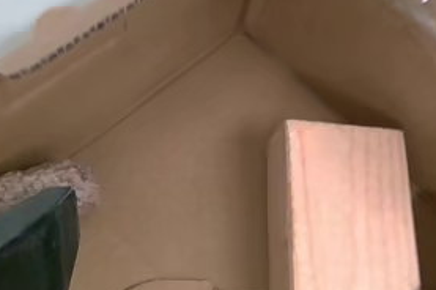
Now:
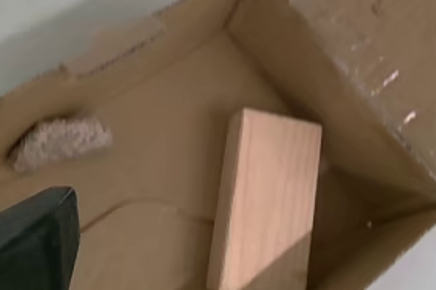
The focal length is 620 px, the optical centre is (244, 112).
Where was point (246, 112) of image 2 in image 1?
[291, 125]
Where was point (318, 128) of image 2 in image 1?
[398, 135]
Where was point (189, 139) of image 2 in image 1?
[214, 181]
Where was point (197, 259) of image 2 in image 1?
out of view
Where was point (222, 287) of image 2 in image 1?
out of view
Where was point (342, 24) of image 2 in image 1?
out of view
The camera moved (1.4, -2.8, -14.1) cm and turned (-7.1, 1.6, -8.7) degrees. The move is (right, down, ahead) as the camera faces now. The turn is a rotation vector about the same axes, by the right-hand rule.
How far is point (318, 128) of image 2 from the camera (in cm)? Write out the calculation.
In image 1: (398, 135)
Lens distortion: small
Corrected for the turn = (398, 135) rotated by (7.1, -1.6, 8.7) degrees = (381, 80)
Shift in x = 381 - 318 = 63 px
Pixels from centre = 381 - 244 = 137 px
Depth = (focal length * move right - pixels from centre * move ahead) / shift = (620 * 1.4 - 137 * (-14.1)) / 63 = (868 - (-1931.7)) / 63 = 2799.7 / 63 = 44.4 cm
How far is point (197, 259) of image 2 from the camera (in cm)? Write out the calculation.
In image 1: out of view, so can't triangulate
Depth ~ 43.4 cm
